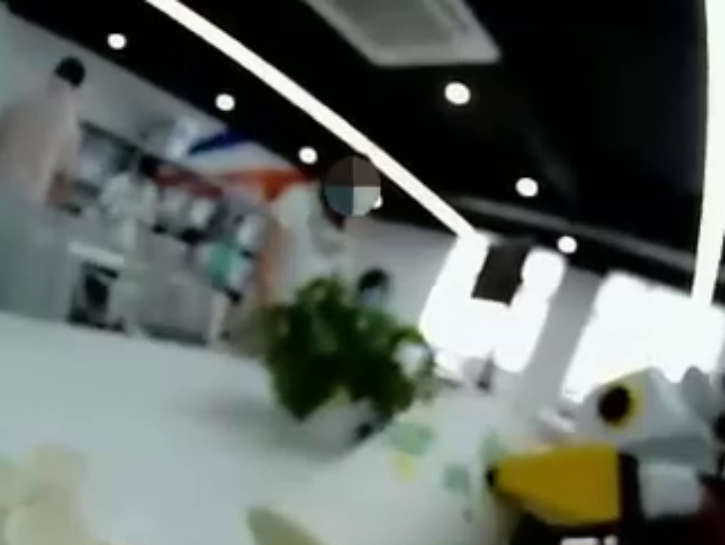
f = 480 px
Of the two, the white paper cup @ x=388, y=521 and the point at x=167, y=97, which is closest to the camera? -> white paper cup @ x=388, y=521
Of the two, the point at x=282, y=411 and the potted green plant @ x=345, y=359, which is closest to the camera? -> potted green plant @ x=345, y=359
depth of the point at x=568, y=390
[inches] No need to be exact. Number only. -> 195
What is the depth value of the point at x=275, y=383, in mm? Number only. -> 859
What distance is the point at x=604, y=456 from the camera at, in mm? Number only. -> 134
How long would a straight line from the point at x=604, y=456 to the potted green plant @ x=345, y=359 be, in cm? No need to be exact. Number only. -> 69
